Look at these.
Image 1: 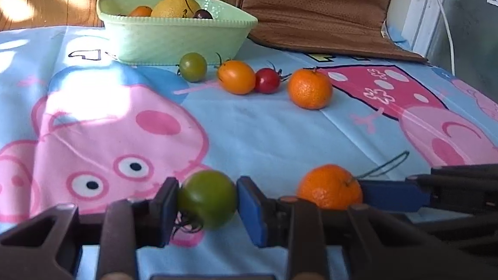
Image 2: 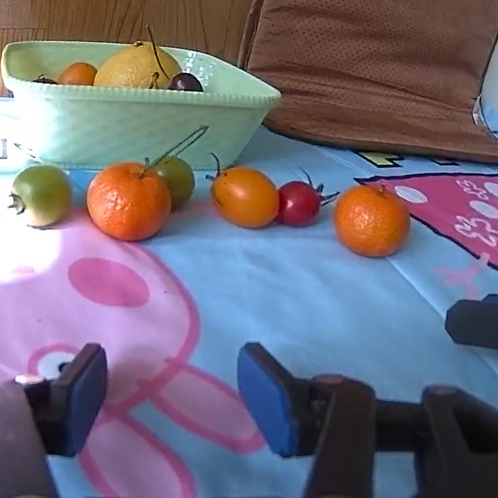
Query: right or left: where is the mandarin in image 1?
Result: right
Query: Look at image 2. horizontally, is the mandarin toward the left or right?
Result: left
